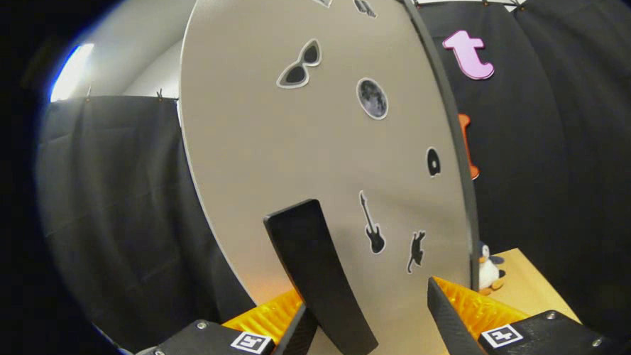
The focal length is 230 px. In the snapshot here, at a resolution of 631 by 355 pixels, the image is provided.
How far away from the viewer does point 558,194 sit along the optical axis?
0.508 metres

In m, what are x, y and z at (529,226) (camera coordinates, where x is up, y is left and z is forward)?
(-0.217, -0.806, 0.589)

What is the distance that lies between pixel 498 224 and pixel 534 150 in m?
0.361

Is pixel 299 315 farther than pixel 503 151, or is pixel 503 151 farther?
pixel 503 151

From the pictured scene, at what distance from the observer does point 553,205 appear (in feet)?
1.714

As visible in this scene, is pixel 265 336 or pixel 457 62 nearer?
pixel 265 336

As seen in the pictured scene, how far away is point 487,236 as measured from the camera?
687 millimetres

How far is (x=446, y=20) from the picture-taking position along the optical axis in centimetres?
62.5

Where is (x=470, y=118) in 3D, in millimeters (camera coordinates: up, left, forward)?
(250, -534, 664)

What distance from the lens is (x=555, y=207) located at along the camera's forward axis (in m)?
0.518

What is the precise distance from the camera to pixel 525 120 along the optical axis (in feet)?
1.825

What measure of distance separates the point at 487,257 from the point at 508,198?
11.61 inches

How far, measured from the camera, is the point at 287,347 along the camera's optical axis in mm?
75

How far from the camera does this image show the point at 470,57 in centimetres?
61.9

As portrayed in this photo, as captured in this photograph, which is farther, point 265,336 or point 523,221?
point 523,221

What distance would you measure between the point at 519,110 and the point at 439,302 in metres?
0.877

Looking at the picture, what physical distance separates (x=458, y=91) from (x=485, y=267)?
704 mm

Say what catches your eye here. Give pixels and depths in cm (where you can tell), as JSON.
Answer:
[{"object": "cabinet door", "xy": [307, 134]}, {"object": "table", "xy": [534, 284], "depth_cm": 39.4}, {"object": "toy penguin", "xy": [490, 268], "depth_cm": 51.7}, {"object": "dark handle", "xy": [319, 277]}]
